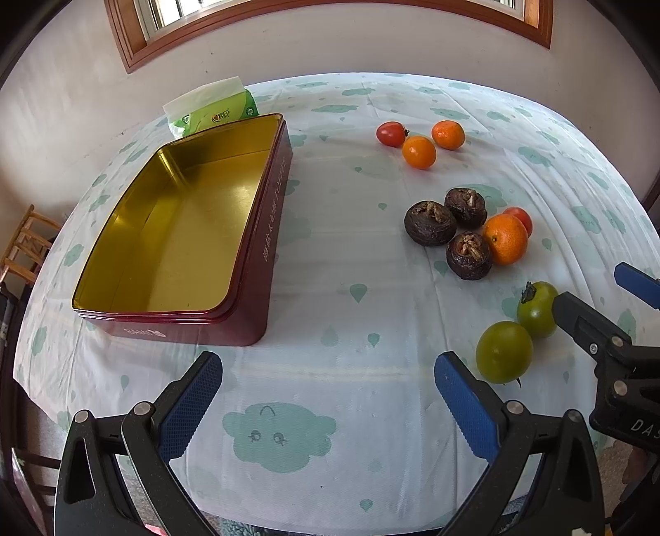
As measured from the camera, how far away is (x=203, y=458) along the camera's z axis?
0.11 metres

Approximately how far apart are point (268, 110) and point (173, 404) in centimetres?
44.8

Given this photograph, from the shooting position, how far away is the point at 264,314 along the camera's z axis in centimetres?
15.7

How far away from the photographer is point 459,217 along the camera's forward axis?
183 mm

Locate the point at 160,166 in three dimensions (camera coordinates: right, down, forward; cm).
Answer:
(-21.7, -13.4, 25.5)

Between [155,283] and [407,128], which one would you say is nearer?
[155,283]

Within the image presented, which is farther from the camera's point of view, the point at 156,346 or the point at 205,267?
the point at 205,267

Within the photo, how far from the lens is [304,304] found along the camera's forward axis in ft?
0.55

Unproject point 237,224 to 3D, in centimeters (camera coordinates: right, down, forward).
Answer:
(-8.2, -4.0, 21.6)

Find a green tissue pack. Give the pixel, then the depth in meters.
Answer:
(214, 111), 0.304 meters

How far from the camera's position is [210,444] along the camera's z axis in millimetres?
118

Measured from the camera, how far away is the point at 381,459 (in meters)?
0.11

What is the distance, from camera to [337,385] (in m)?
0.14

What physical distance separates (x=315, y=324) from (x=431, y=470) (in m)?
0.12

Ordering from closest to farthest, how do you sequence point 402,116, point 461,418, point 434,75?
1. point 461,418
2. point 402,116
3. point 434,75

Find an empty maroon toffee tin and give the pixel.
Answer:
(264,264)

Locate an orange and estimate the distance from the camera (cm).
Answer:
(505,239), 14.8 cm

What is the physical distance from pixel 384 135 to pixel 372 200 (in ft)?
0.33

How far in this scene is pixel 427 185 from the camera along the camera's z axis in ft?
0.73

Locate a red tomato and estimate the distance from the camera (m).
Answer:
(391,133), 0.249 m

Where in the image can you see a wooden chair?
[24, 248]

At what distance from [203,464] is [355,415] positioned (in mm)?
104
